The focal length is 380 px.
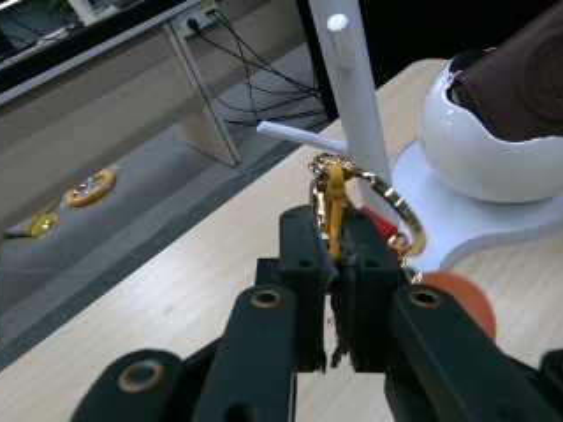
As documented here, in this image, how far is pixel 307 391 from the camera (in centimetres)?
25.8

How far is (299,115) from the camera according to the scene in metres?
1.966

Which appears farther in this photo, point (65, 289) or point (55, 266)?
point (55, 266)

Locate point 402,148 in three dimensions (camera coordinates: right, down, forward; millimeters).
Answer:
(127, -65, 396)

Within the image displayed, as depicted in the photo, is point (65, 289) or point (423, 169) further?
point (65, 289)

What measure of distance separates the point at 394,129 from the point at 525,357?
0.982ft

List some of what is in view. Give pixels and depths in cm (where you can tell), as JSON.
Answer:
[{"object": "side peg", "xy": [299, 138], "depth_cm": 20.5}, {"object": "gold ring", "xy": [394, 208]}]

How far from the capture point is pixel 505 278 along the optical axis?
0.270m

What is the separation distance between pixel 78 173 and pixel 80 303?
19.14 inches

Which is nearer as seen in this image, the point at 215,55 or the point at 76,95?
the point at 76,95

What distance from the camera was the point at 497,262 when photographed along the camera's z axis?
0.923ft

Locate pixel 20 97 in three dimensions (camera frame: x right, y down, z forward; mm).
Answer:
(-838, -365, 1241)

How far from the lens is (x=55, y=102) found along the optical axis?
130.2 centimetres

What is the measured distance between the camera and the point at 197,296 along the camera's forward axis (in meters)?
0.359

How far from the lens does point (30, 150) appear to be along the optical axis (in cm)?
132.6

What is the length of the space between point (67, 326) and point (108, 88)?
3.940ft

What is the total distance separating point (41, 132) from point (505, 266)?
4.813 feet

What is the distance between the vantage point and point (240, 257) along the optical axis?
37.9 cm
